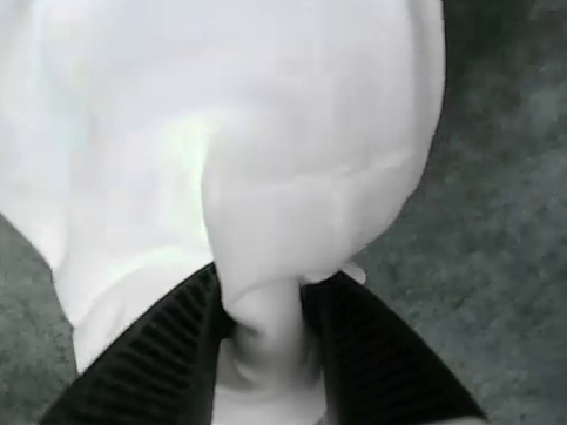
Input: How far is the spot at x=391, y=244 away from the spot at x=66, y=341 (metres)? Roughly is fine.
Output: It comes to 0.15 metres.
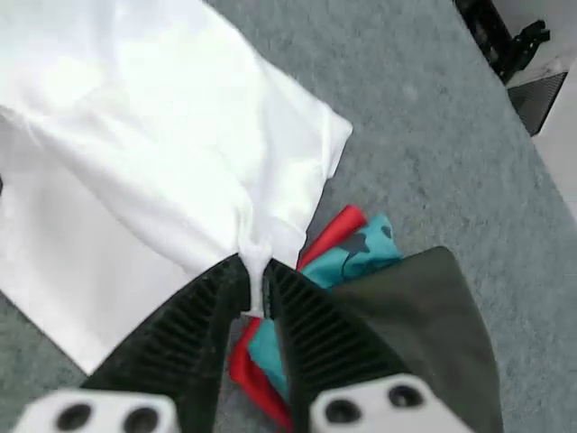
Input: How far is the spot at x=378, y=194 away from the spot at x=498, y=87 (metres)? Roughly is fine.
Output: It comes to 0.19 metres.
